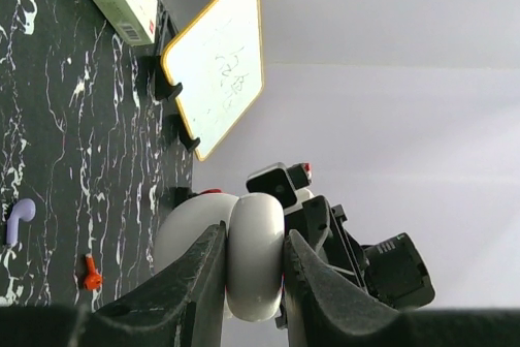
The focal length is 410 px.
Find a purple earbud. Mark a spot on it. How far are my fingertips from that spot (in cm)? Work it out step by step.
Where the fingertips would meet: at (253, 238), depth ≈ 14.9 cm
Purple earbud: at (24, 210), depth ≈ 26.9 cm
Forward = object depth - fingertip depth = 26.9 - 14.9 = 12.0 cm
Right of the fingertips ≈ -15.6 cm
Down from the fingertips ≈ -0.3 cm
Total distance = √(forward² + right² + down²) = √(12.0² + (-15.6)² + (-0.3)²) = 19.7 cm
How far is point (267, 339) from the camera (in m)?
0.809
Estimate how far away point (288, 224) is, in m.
0.361
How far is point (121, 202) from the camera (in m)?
0.457
